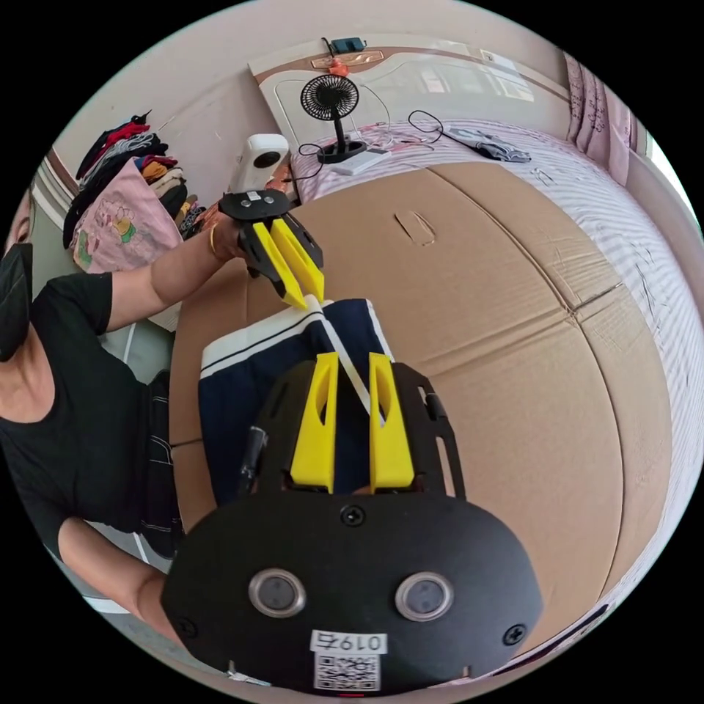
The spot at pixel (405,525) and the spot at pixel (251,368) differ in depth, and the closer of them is the spot at pixel (405,525).
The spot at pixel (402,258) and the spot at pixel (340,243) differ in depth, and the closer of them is the spot at pixel (402,258).
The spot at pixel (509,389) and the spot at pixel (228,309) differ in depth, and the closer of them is the spot at pixel (509,389).
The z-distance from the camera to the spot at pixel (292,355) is twenty-five centimetres.
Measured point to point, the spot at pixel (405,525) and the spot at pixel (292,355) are twenty-three centimetres apart.
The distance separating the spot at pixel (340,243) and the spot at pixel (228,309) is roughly twenty-eight centimetres.
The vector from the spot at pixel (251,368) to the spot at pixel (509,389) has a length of thirty-four centimetres.
